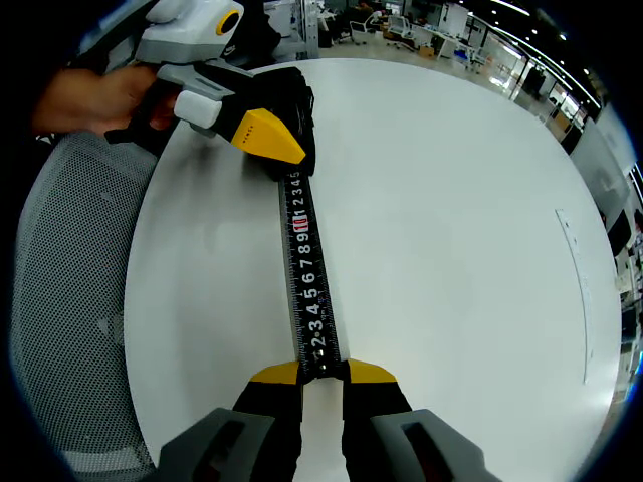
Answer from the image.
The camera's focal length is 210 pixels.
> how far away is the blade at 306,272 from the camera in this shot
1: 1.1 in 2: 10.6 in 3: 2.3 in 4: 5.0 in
4
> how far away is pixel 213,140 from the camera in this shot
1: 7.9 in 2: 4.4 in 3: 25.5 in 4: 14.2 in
1
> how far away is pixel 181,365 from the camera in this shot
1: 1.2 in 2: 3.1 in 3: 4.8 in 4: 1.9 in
3
